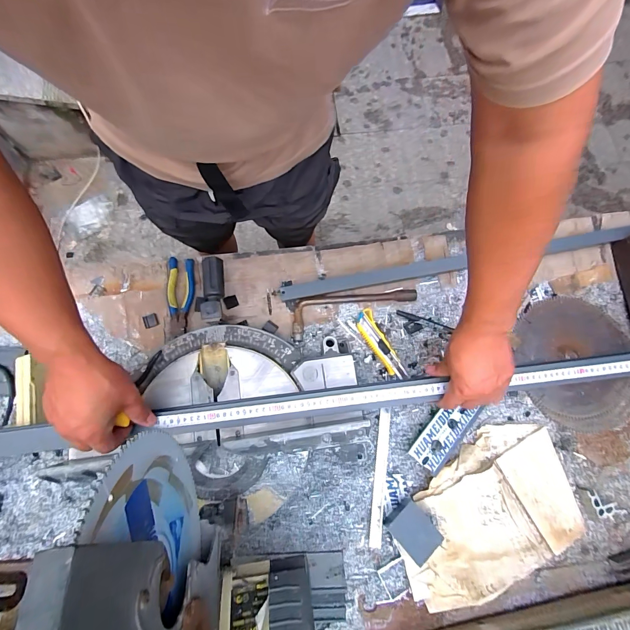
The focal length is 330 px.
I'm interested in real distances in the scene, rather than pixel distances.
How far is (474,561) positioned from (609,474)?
0.313m

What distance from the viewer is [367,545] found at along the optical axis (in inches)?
22.39

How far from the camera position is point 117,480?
247mm

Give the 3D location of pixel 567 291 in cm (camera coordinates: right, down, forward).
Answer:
(54.1, -5.1, 71.0)

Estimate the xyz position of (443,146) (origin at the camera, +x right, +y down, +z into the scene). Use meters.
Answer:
(0.650, -0.855, 1.677)

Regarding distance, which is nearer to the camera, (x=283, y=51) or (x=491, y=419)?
(x=283, y=51)

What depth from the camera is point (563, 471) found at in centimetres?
62.5

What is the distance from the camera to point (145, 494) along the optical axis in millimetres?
288

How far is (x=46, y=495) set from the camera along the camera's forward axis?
57.0 centimetres

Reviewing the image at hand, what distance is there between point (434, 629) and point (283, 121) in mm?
776

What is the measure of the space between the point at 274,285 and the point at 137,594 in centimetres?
51.2

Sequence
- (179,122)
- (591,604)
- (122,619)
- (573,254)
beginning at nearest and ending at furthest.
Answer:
1. (122,619)
2. (179,122)
3. (591,604)
4. (573,254)

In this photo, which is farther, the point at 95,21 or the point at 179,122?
the point at 179,122

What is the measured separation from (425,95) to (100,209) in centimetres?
165.3

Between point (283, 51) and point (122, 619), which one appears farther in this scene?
point (283, 51)

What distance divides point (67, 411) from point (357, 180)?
138.1 cm

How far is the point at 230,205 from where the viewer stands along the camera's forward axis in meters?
0.537

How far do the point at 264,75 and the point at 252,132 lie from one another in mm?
95

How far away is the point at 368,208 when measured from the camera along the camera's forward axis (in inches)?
57.37

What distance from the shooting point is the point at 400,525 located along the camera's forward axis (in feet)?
1.792

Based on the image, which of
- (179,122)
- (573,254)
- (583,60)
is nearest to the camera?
(583,60)

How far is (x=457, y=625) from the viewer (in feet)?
1.743

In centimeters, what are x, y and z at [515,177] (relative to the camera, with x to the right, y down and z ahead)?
(18.6, -12.8, 30.7)
